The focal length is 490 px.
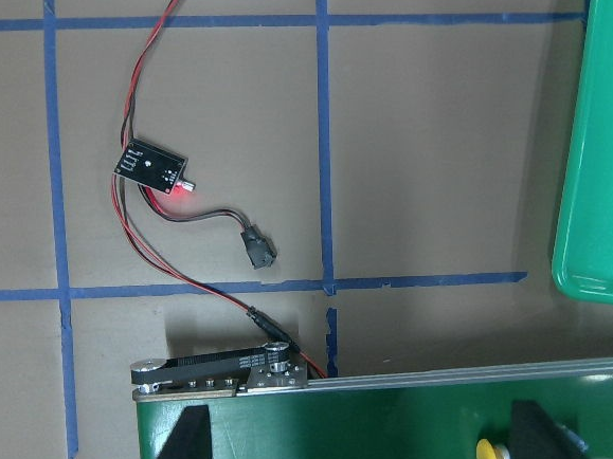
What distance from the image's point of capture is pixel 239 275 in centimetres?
44.9

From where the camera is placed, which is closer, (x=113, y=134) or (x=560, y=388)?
(x=560, y=388)

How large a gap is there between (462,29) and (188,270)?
33.0 cm

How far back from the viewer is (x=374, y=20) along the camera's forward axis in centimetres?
44.2

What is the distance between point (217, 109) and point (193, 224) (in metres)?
0.106

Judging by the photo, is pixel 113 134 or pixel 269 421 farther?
pixel 113 134

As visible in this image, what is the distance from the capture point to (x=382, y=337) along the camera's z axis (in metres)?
0.453

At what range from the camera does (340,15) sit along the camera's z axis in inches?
17.38

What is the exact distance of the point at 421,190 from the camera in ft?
1.473

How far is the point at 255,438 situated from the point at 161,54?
1.100 feet

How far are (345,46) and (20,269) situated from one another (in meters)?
0.354

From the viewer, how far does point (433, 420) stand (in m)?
0.382

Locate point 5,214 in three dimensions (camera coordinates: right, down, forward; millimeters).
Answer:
(-268, -14, 444)

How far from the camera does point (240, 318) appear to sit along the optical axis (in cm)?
45.0

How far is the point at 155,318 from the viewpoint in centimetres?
44.9

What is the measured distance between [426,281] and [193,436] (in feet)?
1.161

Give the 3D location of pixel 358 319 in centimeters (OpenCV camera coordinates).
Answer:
(4.8, 8.4, 45.2)

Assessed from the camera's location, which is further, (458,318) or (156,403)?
(458,318)

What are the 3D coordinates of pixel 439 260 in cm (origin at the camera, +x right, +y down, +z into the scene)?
(12.4, 2.9, 45.2)

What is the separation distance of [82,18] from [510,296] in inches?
18.15

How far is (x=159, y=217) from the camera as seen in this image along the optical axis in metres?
0.446
